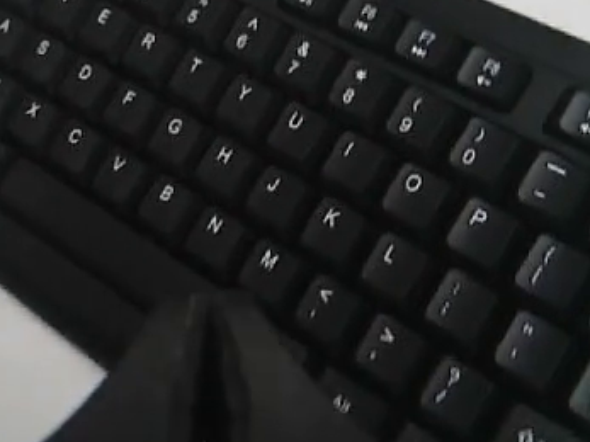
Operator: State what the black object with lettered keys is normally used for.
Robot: Typing on a computer
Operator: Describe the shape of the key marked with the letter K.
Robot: The K key is roughly square with rounded corners.
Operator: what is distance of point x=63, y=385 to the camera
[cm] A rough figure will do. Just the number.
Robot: 27
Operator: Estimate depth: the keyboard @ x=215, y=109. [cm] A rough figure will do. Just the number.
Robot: 25
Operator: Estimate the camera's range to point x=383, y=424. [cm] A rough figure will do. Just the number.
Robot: 23
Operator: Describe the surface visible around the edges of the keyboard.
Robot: The keyboard is on a plain, pale surface that looks white or light grey.
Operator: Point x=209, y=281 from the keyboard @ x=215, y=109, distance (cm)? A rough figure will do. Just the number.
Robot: 5
